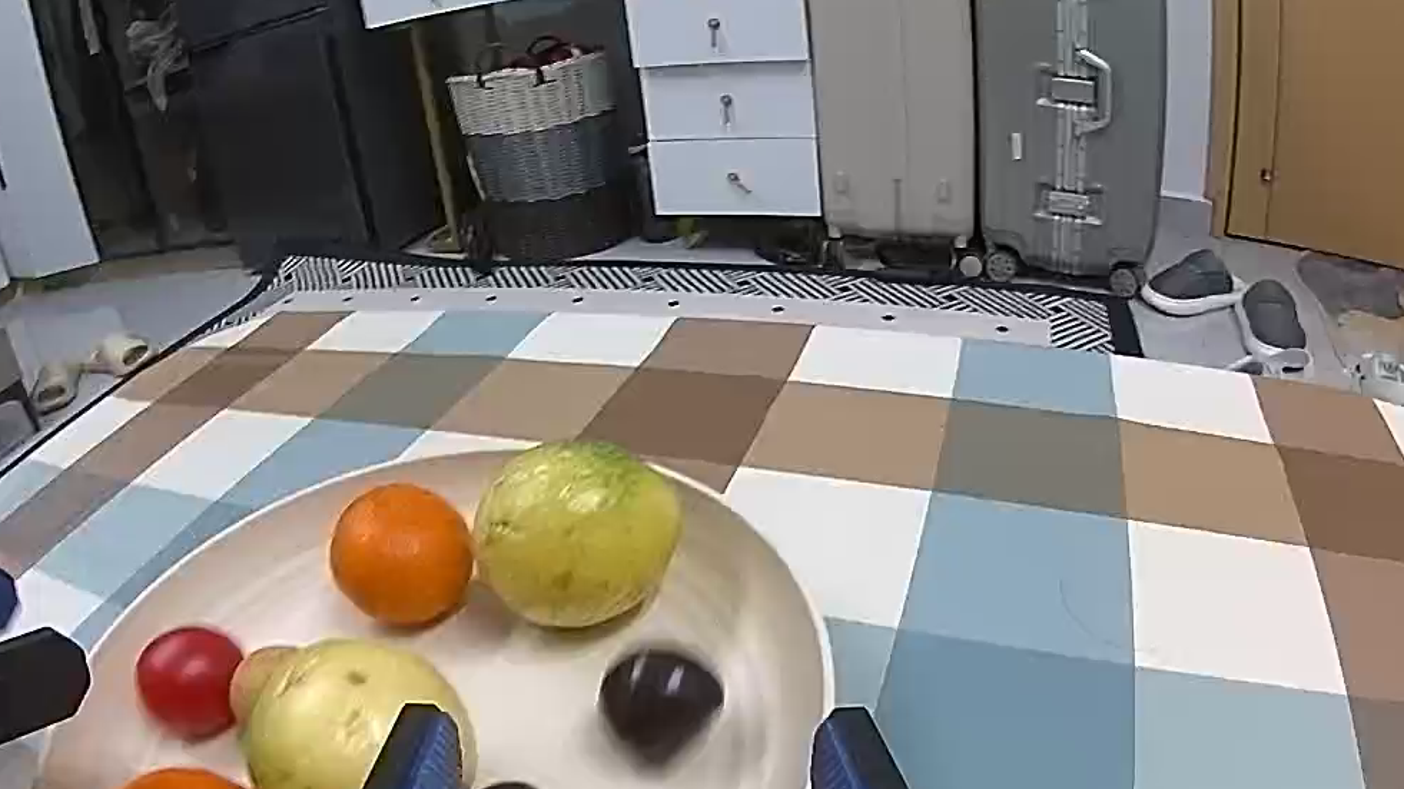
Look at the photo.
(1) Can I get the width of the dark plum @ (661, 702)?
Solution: 1.1 in
